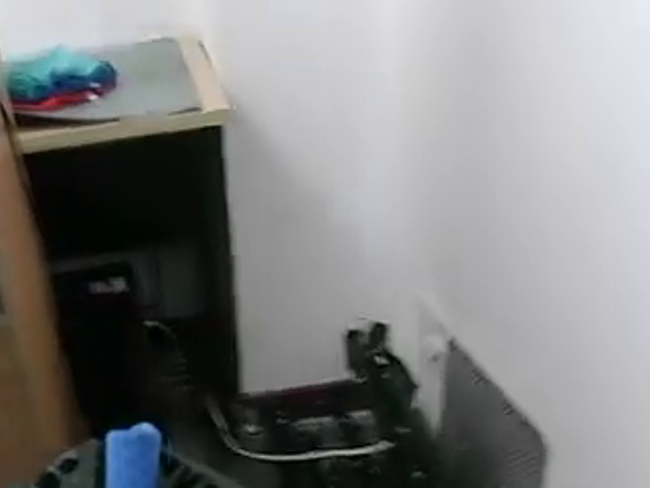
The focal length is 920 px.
### Of the two, point column 493, row 343 and point column 602, row 61, which is closest to the camera?
point column 602, row 61

### quick q: point column 100, row 17 farther from cam than point column 576, row 219? True or false?
True

### Of the two, point column 505, row 363 and point column 359, row 286, which one is farther back?
point column 359, row 286

### In this picture, how far from the camera is point column 130, row 55? (Unit: m) No need to be exact.
1.26

